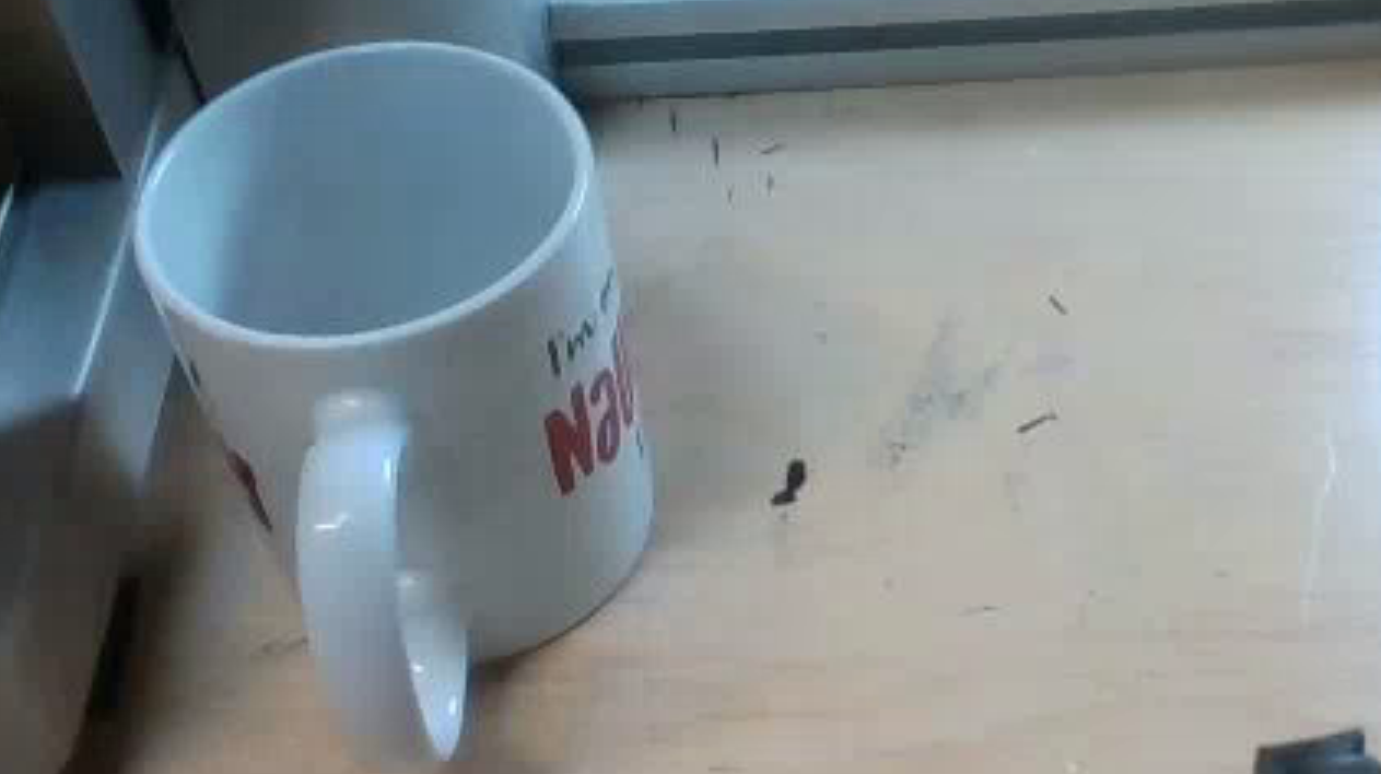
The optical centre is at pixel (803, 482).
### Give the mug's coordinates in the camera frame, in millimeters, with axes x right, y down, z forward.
-90, -51, 414

